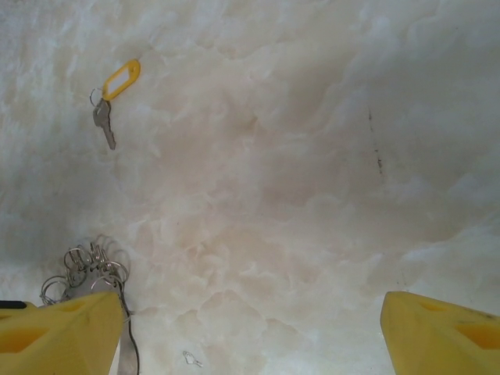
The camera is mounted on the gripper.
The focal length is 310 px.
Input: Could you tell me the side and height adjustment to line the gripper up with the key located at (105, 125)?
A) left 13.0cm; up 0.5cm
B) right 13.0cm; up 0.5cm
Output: A
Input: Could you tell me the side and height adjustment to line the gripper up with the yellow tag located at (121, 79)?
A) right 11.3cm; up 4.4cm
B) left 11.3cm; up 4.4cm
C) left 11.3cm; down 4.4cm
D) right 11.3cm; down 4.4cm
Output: B
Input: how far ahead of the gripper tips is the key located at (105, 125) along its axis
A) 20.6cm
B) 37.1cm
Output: A
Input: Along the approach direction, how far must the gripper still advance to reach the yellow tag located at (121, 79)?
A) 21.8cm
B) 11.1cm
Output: A
